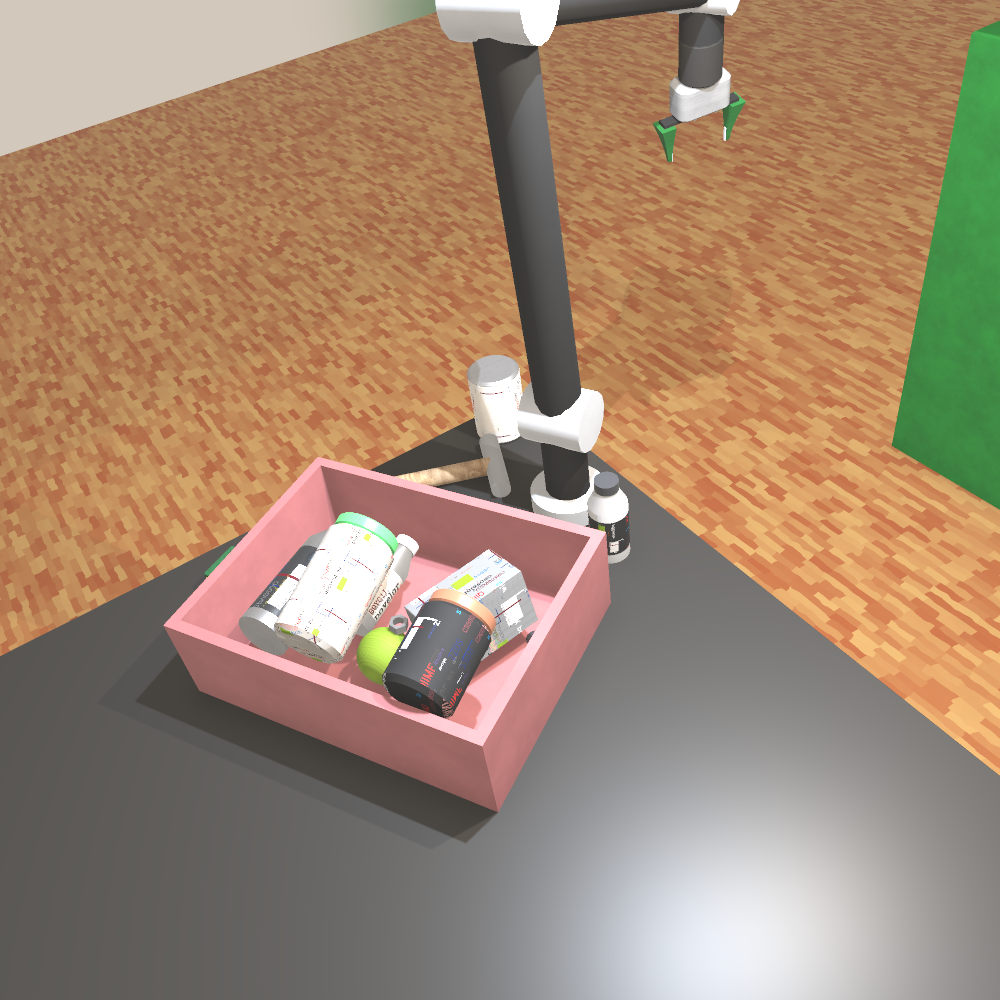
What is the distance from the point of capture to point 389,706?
95.6 cm

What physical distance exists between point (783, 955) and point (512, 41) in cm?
83.2

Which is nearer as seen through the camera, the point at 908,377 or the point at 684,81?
the point at 684,81

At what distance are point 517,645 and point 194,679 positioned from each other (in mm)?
378

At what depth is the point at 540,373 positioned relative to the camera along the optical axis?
1.127 meters

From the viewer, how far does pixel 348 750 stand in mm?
1064

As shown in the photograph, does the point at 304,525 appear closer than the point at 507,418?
Yes

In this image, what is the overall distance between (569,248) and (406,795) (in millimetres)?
2717

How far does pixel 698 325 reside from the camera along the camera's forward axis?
2990mm

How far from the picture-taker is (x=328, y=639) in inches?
40.14

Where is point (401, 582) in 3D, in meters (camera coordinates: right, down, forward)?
(-0.116, 0.097, 1.153)

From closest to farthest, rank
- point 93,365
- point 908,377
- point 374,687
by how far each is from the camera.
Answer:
point 374,687
point 908,377
point 93,365

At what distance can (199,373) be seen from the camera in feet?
10.288

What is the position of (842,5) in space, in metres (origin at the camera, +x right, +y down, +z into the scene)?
(1.716, -2.477, 4.890)

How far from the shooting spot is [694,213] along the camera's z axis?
11.513 feet

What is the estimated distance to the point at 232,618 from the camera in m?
1.157

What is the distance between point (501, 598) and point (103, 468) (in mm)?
2106
